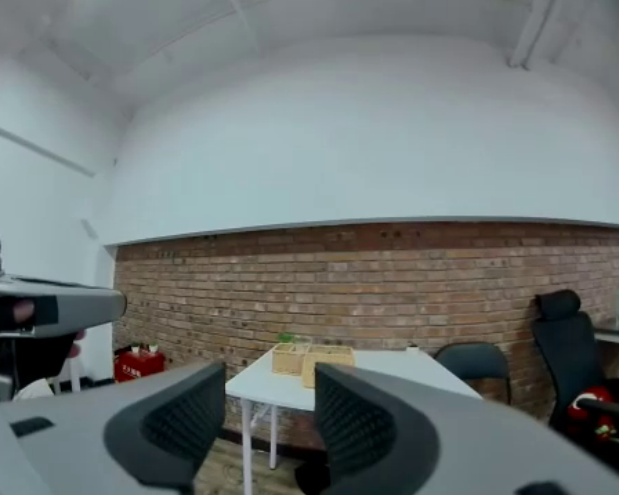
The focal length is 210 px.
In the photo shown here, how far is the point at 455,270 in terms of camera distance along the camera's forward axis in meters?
1.043

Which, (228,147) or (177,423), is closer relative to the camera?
(177,423)

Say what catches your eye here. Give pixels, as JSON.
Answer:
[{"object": "box", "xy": [325, 357]}]

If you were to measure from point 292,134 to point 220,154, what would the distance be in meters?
0.498

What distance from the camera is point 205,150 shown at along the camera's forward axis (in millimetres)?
1296

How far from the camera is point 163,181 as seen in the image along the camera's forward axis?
1.316 meters

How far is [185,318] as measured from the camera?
1.212 meters

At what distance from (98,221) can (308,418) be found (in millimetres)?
2387

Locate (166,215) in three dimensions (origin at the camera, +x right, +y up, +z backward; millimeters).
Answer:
(-992, 245, -1245)

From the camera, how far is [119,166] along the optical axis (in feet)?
4.942

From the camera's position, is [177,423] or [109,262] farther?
[109,262]

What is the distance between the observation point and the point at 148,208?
1.294 metres

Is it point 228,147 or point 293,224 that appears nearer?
point 293,224

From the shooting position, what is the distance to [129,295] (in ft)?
4.398

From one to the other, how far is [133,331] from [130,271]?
1.711 feet

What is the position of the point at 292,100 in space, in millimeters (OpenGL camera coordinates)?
(-82, 990, -1255)

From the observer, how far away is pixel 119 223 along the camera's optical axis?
4.387 ft

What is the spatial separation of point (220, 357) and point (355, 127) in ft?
5.268
